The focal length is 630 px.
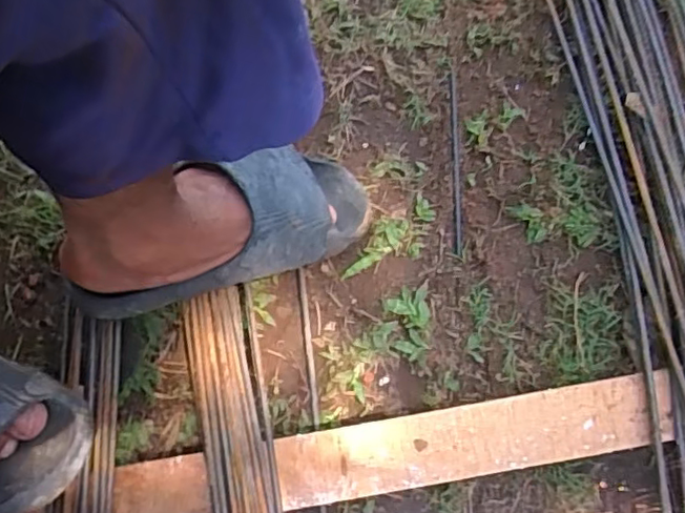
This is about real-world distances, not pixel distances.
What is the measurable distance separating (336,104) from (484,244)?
0.197m

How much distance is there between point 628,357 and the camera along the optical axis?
21.26 inches

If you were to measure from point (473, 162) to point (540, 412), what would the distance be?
234 mm

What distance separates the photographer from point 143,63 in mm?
227

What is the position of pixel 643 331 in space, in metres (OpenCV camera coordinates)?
(0.251, 0.063, 0.524)

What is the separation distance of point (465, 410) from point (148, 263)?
27.5 centimetres

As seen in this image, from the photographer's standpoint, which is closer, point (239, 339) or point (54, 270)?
point (239, 339)

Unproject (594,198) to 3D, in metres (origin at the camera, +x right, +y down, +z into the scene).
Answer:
(0.232, -0.054, 0.579)

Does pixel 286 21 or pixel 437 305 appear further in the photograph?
pixel 437 305

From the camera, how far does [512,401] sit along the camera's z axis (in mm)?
512

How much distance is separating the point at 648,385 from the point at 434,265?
0.200m

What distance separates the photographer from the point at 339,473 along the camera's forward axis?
0.501m

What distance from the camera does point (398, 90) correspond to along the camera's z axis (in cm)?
61.0

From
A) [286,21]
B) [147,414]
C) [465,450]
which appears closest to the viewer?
[286,21]

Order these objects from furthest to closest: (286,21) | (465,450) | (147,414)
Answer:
1. (147,414)
2. (465,450)
3. (286,21)

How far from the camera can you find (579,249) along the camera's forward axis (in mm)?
571

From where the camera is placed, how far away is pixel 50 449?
438 mm

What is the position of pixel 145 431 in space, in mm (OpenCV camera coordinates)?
(-173, 154, 552)

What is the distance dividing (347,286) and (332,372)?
79 millimetres

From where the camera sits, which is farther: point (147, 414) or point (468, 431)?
point (147, 414)

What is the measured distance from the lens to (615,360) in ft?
1.773

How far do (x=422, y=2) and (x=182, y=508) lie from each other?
0.513 metres

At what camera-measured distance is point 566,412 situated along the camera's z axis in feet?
1.655
